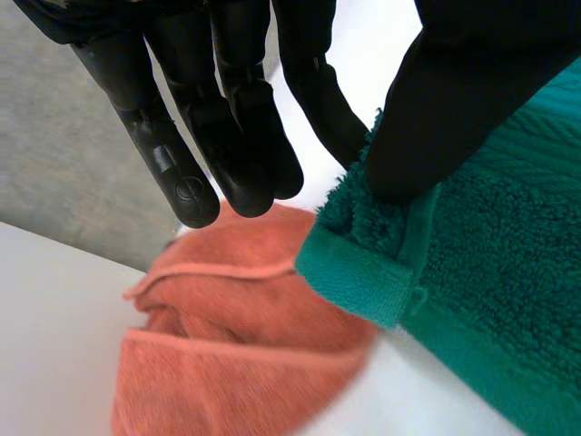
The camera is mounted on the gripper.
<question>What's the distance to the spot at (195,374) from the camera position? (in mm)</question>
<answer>246 mm</answer>
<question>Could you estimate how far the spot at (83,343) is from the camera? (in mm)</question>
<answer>401 mm</answer>
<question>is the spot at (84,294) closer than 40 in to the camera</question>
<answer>yes</answer>
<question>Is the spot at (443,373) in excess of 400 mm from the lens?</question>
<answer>no</answer>
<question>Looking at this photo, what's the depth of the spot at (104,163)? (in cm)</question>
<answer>54.7 cm</answer>
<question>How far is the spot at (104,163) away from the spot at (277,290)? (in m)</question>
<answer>0.424 m</answer>
